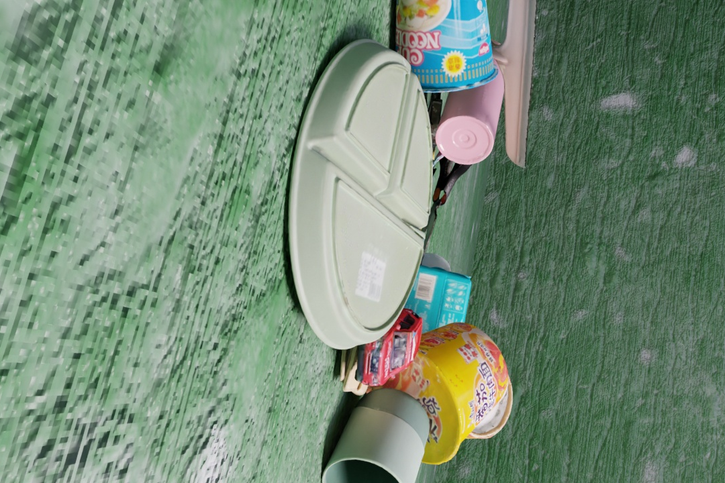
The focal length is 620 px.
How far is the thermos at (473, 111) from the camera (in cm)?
75.0
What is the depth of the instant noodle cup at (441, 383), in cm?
68.7
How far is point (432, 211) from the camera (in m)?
0.886
